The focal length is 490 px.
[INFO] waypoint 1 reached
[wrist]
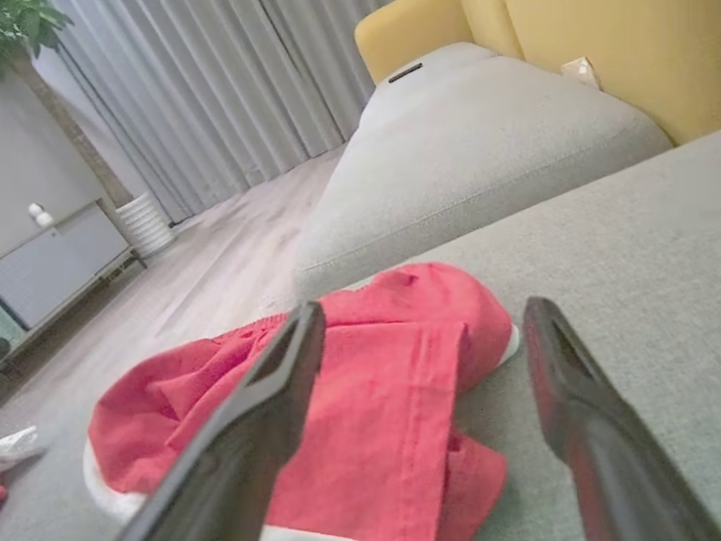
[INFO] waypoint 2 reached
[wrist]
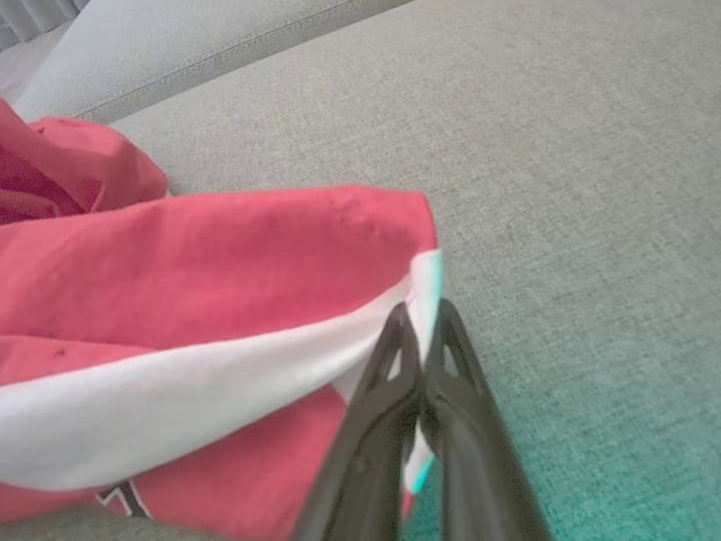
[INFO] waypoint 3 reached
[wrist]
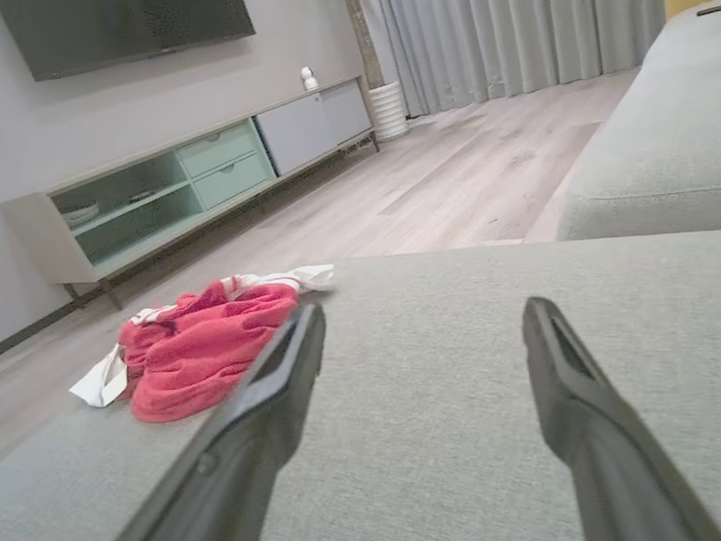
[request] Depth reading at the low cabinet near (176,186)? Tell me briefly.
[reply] Close to 222.7cm.
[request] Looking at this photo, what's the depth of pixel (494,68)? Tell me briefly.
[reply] Approximately 375.3cm.
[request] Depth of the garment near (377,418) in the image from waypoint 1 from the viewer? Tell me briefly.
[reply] The depth is 20.1cm.
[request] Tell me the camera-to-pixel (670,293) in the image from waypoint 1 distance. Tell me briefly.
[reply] Looks like 23.7cm.
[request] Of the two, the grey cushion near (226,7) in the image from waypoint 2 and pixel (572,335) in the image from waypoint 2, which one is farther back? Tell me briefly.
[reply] I'd go with the grey cushion near (226,7) in the image from waypoint 2.
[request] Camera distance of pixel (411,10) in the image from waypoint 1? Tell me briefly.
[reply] 265.2cm, roughly.
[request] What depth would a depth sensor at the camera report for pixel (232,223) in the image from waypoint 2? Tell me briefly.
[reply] The camera is 13.0cm from pixel (232,223) in the image from waypoint 2.
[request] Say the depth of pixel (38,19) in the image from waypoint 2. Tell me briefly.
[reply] 327.8cm, roughly.
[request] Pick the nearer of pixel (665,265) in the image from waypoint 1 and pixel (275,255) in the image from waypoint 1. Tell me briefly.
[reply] Pixel (665,265) in the image from waypoint 1 is the nearer one.
